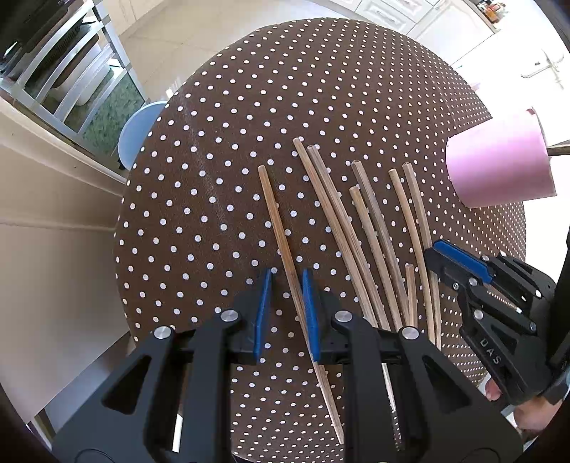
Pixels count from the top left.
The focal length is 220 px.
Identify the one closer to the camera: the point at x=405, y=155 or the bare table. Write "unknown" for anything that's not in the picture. unknown
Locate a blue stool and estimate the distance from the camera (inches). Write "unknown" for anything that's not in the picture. x=135, y=131, 21.9 inches
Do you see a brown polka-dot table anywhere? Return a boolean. True
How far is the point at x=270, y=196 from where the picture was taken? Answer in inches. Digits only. 5.0
